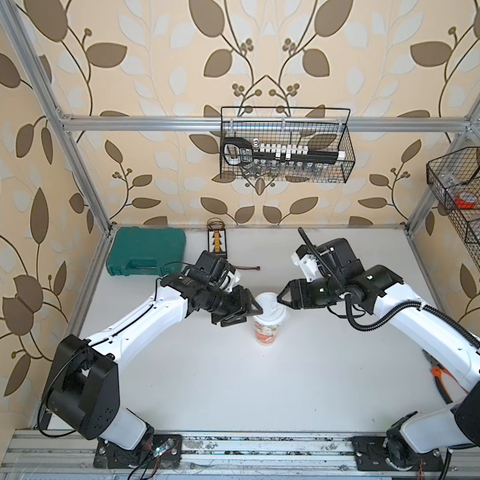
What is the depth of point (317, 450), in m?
0.766
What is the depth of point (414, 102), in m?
0.911
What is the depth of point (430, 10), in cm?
74.9
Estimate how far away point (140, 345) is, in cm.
50.8
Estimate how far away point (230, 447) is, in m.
0.766
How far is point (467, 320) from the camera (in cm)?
98.5
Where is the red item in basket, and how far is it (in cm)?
(462, 203), 83.4 cm
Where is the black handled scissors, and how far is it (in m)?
(241, 143), 0.818 m
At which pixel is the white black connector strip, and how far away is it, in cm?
(270, 149), 83.1 cm
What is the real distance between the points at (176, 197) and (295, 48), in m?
0.601
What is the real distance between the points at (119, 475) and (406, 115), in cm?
120.9
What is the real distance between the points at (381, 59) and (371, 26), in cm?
8.5
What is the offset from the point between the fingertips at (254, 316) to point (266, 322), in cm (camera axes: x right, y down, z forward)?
3.0, 1.3, -1.3
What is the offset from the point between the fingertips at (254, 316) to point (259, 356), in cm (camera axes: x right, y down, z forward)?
2.0, 13.3, 10.6
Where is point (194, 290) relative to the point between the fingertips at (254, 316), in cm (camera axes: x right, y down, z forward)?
-12.3, -8.7, -20.9
